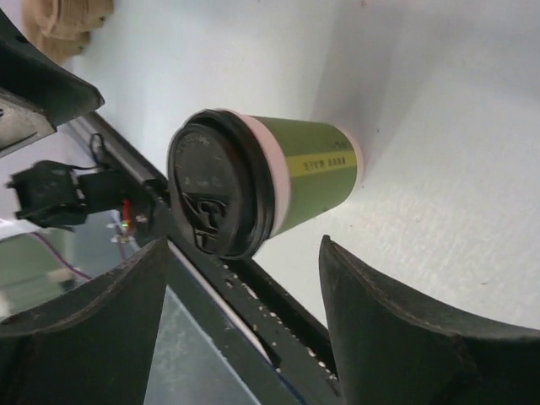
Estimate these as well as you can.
Locate the cup and estimate the distance from the camera (cm).
column 309, row 173, 21.3 cm
Answer this for the image: the point at column 260, row 341 closer to the camera than the point at column 111, row 221?
yes
